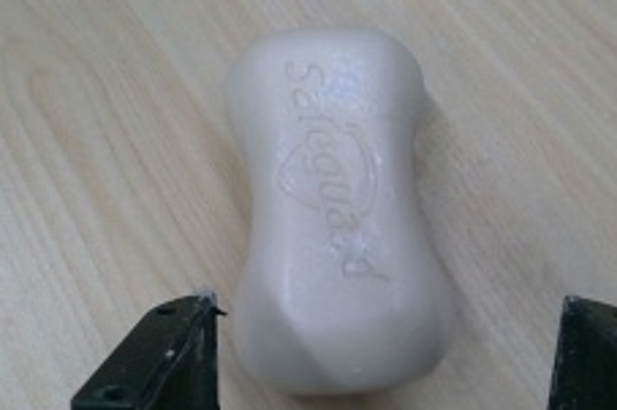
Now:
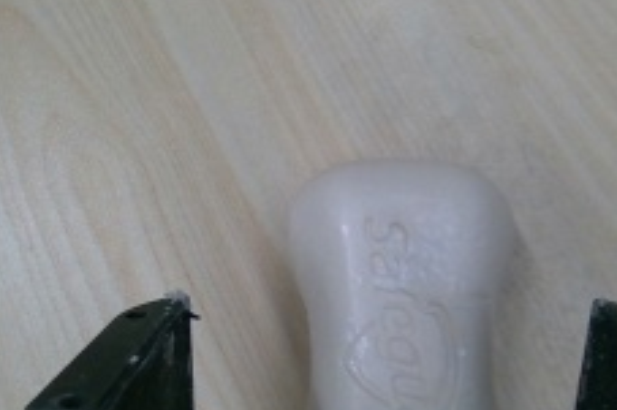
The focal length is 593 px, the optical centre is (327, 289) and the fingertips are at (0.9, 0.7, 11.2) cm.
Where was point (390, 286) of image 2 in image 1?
[311, 115]
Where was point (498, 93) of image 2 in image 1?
out of view
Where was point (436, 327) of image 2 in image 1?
[354, 143]
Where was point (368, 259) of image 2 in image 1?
[291, 95]
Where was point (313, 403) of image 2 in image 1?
[255, 226]
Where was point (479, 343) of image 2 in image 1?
[395, 154]
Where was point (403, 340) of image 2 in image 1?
[327, 156]
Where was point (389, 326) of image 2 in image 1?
[313, 146]
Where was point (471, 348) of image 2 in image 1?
[387, 158]
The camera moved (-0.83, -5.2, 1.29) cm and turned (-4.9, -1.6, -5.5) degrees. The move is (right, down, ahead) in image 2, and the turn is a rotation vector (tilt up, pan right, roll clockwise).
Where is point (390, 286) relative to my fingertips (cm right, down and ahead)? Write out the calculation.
In image 1: (311, 115)
Lens distortion: small
Corrected for the turn = (311, 115) rotated by (4.9, 1.6, 5.5) degrees = (347, 58)
Parallax in y = 58 - 286 = -228 px
Pixels from centre = 58 - 289 = -231 px
Depth = (focal length × move down - pixels from centre × move ahead) / parallax = (593 × (-5.2) - (-231) × 1.29) / (-228) = (-3083.6 - (-297.99)) / (-228) = -2785.61 / (-228) = 12.2 cm
Right of the camera = (x - centre x) × depth / focal length = (390 - 327) × 12.2 / 593 = 1.3 cm
Down from the camera = (y - centre y) × depth / focal length = (286 - 289) × 12.2 / 593 = -0.1 cm
Offset = (right, down, depth) - fingertips = (1.3, -0.1, 12.2) - (0.9, 0.7, 11.2) = (0.4, -0.8, 1.0) cm
Is that point where the fingertips would close? maybe
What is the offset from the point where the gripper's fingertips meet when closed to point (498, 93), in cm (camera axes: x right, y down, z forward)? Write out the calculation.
In image 1: out of view, so can't triangulate
Depth ≈ 16.3 cm
Right of the camera = (x - centre x) × depth / focal length = (498 - 327) × 16.3 / 593 = 4.7 cm
Down from the camera = (y - centre y) × depth / focal length = (93 - 289) × 16.3 / 593 = -5.4 cm
Offset = (right, down, depth) - fingertips = (4.7, -5.4, 16.3) - (0.9, 0.7, 11.2) = (3.8, -6.1, 5.1) cm
Is that point where the fingertips would close? no
